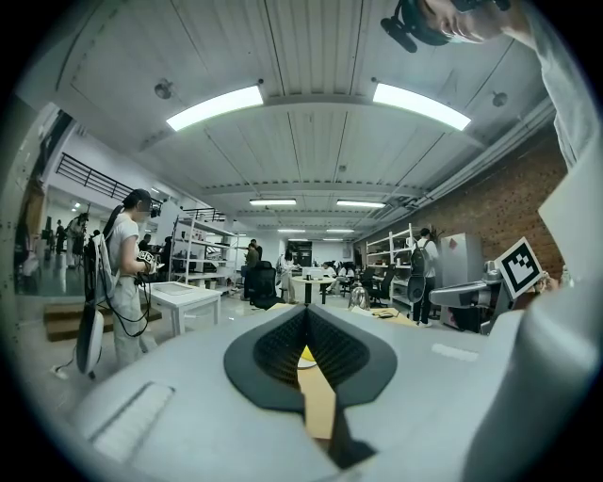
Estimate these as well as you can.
- camera depth of the spot at <304, 278>: 2.83 m.
- the yellow corn cob @ <306, 356> z distance from camera: 0.45 m.
- camera-nearest of the spot at <289, 238> and the spot at <213, 174>: The spot at <213, 174>.
- distance from camera to the spot at <220, 293>: 1.28 m.
- closer to viewer the spot at <348, 237> vs the spot at <305, 177>: The spot at <305, 177>.
